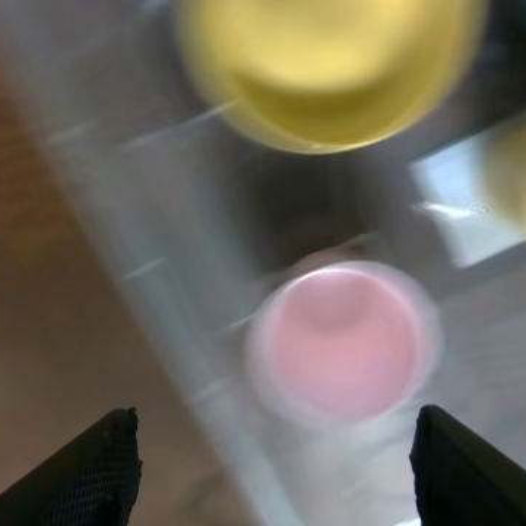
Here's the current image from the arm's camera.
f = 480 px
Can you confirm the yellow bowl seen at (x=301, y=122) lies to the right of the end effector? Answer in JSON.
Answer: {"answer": true}
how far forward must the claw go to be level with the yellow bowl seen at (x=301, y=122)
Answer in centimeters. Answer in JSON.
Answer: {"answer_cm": 17.5}
